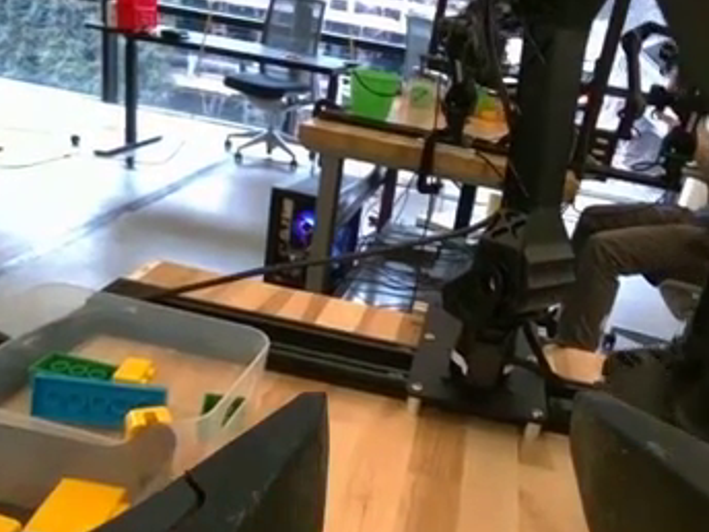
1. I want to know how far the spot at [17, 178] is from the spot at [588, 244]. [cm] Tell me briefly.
About 313 centimeters.
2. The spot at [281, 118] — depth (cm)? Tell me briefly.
It's about 491 centimeters away.
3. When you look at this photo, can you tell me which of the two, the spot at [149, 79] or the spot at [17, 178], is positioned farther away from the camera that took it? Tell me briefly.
The spot at [149, 79] is deeper.
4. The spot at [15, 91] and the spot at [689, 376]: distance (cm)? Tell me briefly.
It's about 589 centimeters.
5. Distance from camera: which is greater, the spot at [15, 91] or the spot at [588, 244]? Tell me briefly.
Farther: the spot at [15, 91]
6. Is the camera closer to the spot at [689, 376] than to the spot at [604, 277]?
yes
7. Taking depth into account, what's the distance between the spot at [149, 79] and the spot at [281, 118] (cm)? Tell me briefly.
Somewhere around 109 centimeters.
